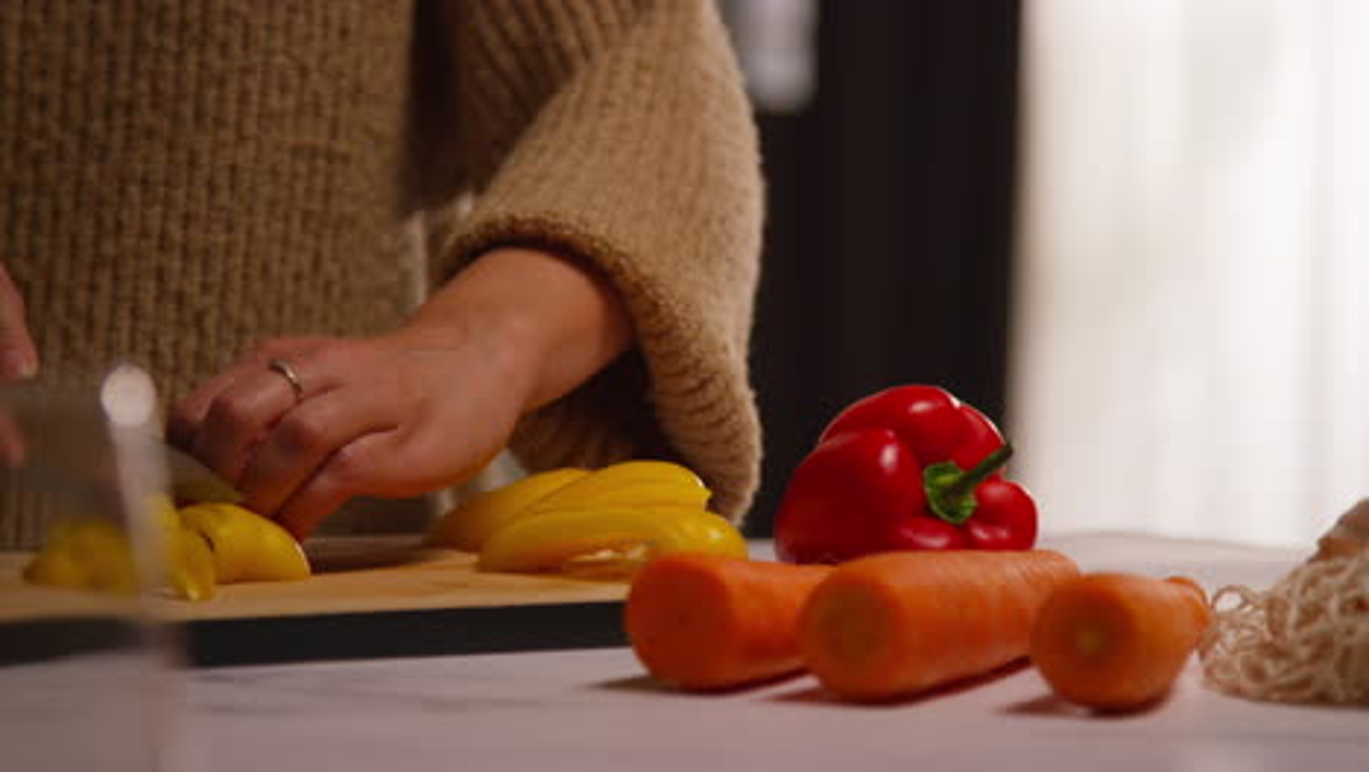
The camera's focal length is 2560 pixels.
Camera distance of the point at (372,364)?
Approx. 0.863 m.

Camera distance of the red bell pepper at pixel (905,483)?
Approx. 1.004 m.

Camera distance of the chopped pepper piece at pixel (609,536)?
Approx. 0.824 m.

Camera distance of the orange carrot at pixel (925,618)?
Approx. 0.662 m.

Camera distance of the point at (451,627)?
Approx. 0.745 m.

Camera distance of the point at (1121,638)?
Approx. 0.653 m.

